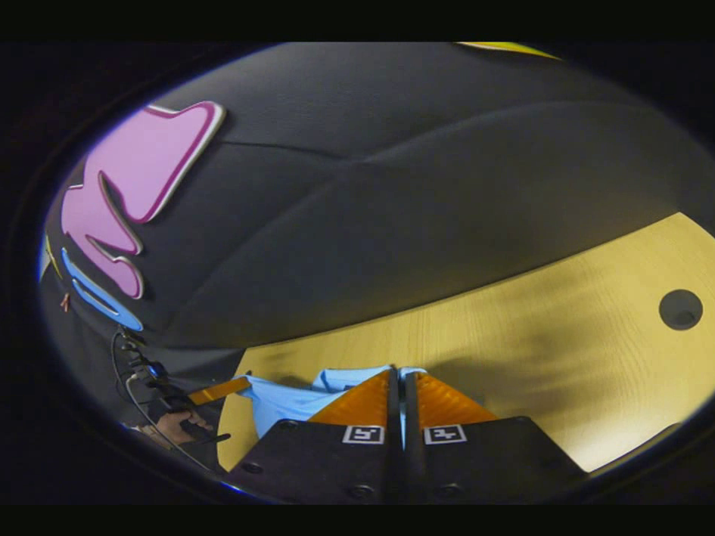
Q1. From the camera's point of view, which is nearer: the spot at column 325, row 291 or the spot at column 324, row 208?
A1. The spot at column 324, row 208.

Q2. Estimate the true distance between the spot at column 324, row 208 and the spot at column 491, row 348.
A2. 21.9 centimeters.

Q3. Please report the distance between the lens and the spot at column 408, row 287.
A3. 25.7 centimeters.

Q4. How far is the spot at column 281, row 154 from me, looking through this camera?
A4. 12.4 centimeters.

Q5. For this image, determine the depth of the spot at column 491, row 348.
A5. 19.3 centimeters.

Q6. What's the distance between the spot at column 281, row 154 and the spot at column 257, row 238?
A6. 8.9 centimeters.

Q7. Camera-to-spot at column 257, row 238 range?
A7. 18.5 centimeters.

